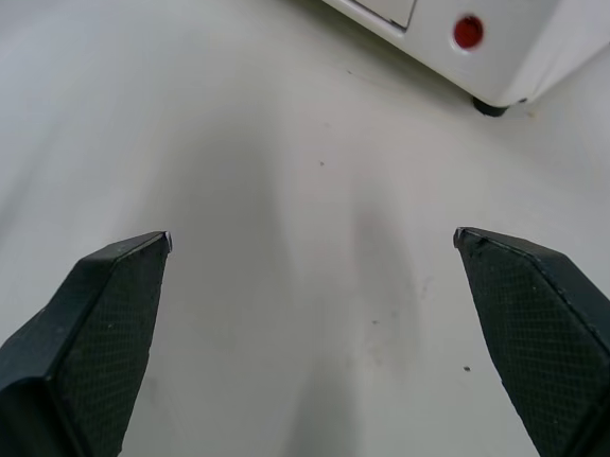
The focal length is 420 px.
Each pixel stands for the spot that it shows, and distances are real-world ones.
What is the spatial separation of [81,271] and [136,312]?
1.4cm

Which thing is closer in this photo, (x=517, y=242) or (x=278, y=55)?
(x=517, y=242)

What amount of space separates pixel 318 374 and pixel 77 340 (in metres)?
0.082

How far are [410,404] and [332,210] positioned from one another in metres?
0.075

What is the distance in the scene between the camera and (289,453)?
0.375 feet

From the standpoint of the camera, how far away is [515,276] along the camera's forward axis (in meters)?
0.078

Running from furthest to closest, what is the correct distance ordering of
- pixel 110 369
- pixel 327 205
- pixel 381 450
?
pixel 327 205
pixel 381 450
pixel 110 369

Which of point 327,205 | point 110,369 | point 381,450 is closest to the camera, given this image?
point 110,369

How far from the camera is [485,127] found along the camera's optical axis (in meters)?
0.198

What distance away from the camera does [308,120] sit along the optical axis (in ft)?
0.635

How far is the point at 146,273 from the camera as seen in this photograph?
0.086 metres

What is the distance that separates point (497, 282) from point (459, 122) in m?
0.136

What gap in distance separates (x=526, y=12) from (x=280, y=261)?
0.127 meters

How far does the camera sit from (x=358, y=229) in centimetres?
16.1

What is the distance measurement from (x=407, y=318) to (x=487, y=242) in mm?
57

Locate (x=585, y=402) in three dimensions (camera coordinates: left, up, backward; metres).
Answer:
(-0.041, -0.025, -0.061)

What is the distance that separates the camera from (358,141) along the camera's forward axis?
0.619 ft

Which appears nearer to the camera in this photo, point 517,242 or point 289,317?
point 517,242

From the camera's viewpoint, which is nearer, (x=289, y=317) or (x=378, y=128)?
(x=289, y=317)

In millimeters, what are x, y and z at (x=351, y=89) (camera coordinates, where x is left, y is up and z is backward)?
(-23, 69, -207)

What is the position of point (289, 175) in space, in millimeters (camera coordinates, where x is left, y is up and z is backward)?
(7, 22, -175)

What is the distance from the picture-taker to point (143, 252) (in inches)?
3.33

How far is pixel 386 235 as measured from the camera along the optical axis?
15.9cm
